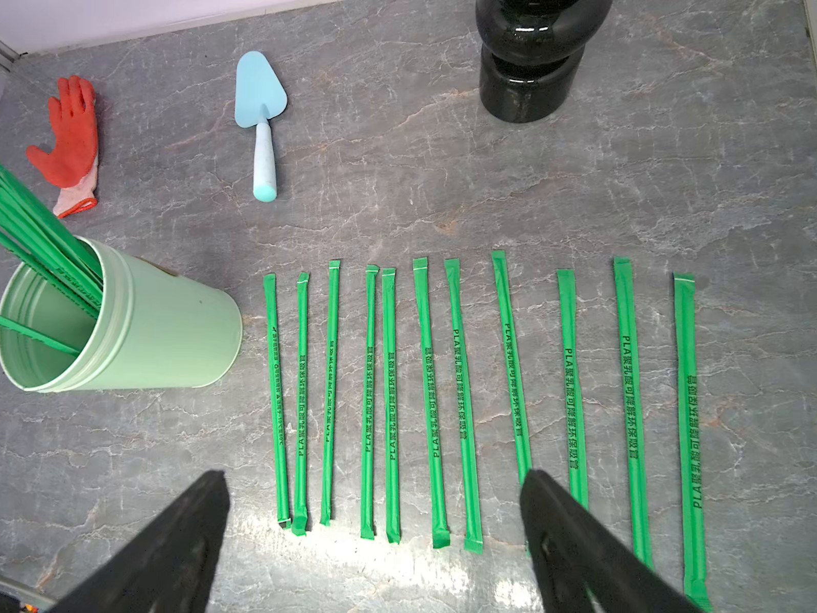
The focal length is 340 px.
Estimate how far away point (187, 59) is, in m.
0.502
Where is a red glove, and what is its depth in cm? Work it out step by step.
Position in the image: (67, 164)
Edges: (49, 181), (91, 85)
Span in pixels = sqrt((91 - 49)^2 + (181 - 85)^2) = 105 px
Actual span: about 15.1 cm
Distance from the camera = focal length * actual span / span in pixels = 340 * 15.1 / 105 = 48.9 cm
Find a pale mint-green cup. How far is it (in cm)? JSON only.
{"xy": [165, 333], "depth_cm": 29.4}
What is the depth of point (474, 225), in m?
0.342
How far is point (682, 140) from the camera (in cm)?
31.1
